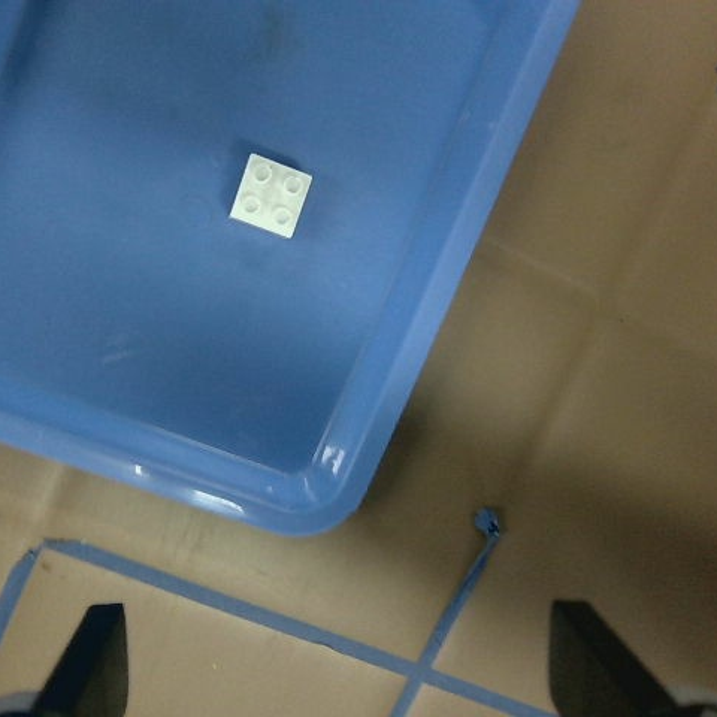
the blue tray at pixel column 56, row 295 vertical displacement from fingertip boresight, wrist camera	Up: 70 mm.
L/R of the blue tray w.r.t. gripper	Left.
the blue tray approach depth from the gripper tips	222 mm.
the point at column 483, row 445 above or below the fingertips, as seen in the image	Above.
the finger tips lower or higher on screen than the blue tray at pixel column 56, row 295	Lower.
